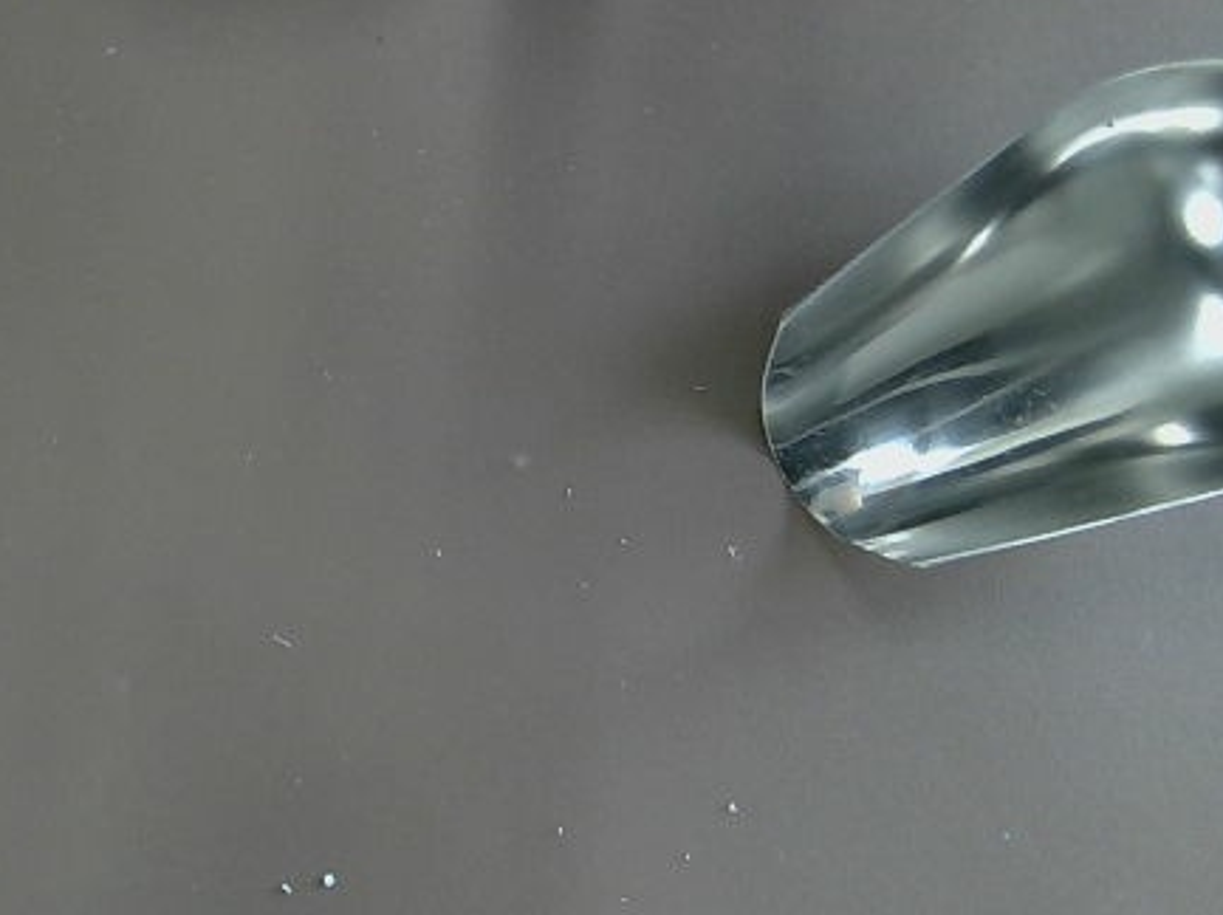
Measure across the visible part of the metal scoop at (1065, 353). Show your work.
True size ≈ 9.2 cm
Edges: (1012, 143), (1109, 523)
Size in the image = sqrt((1109 - 1012)^2 + (523 - 143)^2) = 392 px
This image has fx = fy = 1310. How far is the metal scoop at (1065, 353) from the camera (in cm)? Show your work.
Depth = focal length * true size / size in the image = 1310 * 9.2 / 392 = 30.7 cm
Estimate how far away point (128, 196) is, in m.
0.369
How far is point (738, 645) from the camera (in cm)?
33.1
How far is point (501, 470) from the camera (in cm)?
34.5
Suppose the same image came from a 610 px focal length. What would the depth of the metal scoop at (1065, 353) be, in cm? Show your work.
Depth = focal length * true size / size in the image = 610 * 9.2 / 392 = 14.3 cm
